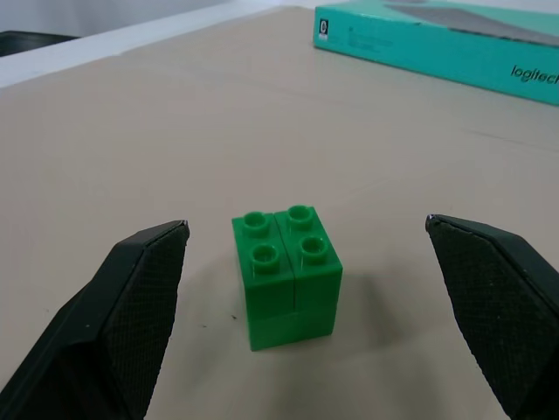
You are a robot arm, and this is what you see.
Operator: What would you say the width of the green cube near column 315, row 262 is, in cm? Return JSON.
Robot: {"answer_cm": 1.5}
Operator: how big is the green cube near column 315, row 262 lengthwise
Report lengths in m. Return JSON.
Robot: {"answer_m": 0.036}
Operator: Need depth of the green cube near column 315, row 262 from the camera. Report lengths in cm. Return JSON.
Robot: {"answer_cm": 10.7}
